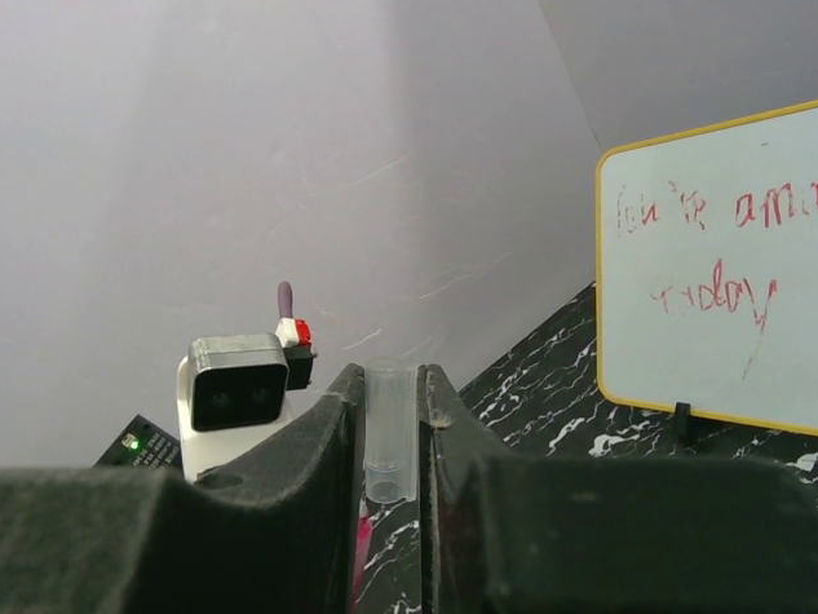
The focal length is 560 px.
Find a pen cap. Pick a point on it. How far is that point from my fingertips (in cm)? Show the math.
Where the fingertips would meet: pixel (391, 376), depth ≈ 14.9 cm
Pen cap: pixel (387, 375), depth ≈ 13.8 cm
Ahead = object depth - fingertip depth = 13.8 - 14.9 = -1.1 cm
Right of the fingertips ≈ 0.0 cm
Down from the fingertips ≈ -0.1 cm
Total distance = √(ahead² + right² + down²) = √((-1.1)² + 0.0² + (-0.1)²) = 1.1 cm
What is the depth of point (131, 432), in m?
0.31
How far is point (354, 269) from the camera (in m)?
0.76
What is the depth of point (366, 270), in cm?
77.0
